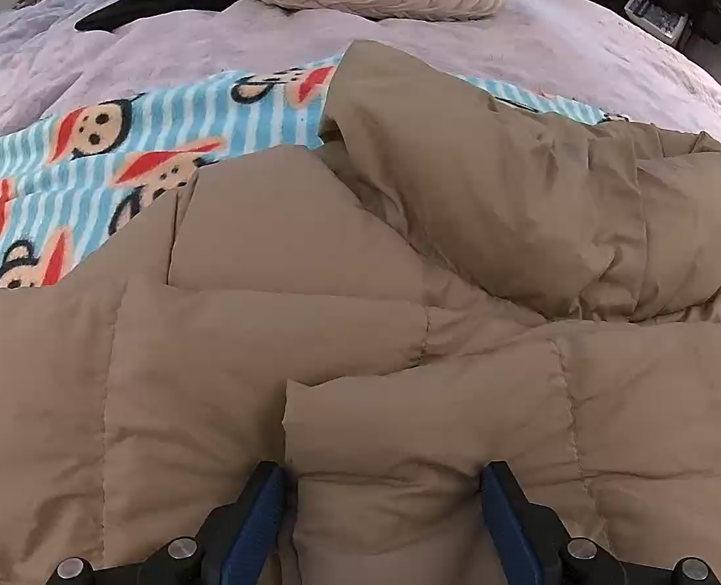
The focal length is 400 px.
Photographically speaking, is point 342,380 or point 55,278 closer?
point 342,380

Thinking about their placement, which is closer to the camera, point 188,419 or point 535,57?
point 188,419

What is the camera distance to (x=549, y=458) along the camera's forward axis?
9.9 centimetres

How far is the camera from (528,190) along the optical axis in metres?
0.136

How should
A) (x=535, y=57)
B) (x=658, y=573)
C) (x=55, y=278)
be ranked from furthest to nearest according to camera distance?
(x=535, y=57) → (x=55, y=278) → (x=658, y=573)

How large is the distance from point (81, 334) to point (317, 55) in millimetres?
294

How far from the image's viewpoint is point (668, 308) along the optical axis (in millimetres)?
147

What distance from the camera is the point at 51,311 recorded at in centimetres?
11.0

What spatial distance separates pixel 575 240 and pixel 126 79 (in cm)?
39.3

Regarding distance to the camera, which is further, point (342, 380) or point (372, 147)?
point (372, 147)

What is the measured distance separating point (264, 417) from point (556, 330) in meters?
0.097

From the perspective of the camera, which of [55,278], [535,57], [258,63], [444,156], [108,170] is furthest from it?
[535,57]

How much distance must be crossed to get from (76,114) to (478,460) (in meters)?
0.330

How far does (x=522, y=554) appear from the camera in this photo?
65 mm

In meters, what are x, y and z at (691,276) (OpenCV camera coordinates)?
(0.154, -0.016, 0.145)

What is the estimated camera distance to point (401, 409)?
102 mm

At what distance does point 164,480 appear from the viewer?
9.1cm

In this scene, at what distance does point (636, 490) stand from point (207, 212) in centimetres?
17.1

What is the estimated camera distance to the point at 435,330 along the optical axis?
0.122 meters

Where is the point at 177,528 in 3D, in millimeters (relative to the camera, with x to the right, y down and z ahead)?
(-50, 60, 86)

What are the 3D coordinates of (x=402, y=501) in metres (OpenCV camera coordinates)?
(0.010, 0.052, 0.091)

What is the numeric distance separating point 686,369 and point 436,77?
0.155m

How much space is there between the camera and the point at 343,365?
11.4 centimetres
